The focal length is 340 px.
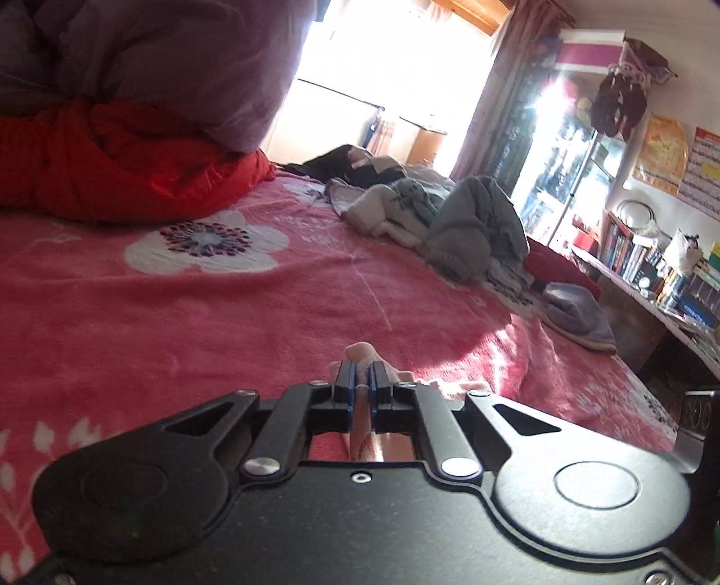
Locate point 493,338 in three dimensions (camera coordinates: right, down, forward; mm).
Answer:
(175, 63, 418)

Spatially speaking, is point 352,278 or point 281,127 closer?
point 352,278

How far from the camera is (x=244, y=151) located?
1.683 feet

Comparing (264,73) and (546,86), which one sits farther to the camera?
(546,86)

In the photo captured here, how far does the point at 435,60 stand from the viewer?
2862 mm

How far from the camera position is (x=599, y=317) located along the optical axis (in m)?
0.611

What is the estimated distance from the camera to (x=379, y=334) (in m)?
0.331

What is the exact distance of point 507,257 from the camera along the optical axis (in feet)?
2.323

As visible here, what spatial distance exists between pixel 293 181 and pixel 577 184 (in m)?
1.505

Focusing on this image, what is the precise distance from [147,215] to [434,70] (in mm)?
3559

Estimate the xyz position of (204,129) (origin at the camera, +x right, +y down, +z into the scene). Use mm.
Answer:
(-217, -223, 390)

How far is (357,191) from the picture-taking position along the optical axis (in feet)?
2.498

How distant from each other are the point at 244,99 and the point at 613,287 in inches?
55.43

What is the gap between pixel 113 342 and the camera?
0.185m

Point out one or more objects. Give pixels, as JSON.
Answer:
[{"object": "bookshelf", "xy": [653, 266]}, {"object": "pink garment", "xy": [360, 351]}]

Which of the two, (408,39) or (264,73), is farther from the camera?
(408,39)

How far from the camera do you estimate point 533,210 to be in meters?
1.823

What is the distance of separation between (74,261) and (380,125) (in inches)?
132.39
